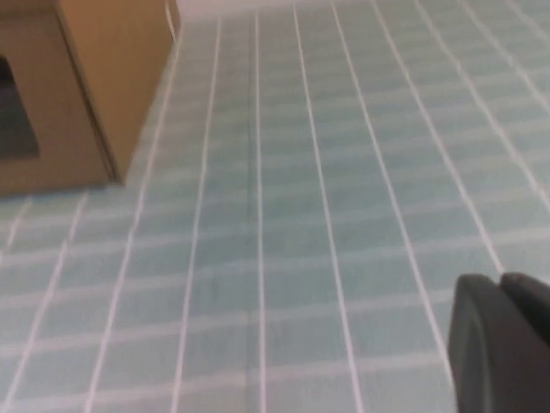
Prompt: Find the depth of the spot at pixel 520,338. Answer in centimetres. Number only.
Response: 8.2

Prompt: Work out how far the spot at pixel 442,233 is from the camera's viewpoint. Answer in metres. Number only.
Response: 0.376

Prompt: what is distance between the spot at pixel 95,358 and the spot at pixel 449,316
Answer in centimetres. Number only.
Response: 20.5

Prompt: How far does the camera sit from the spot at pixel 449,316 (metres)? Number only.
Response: 0.322

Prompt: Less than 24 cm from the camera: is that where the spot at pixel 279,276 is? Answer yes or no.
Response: No

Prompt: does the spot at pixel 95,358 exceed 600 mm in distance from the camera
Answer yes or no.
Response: No

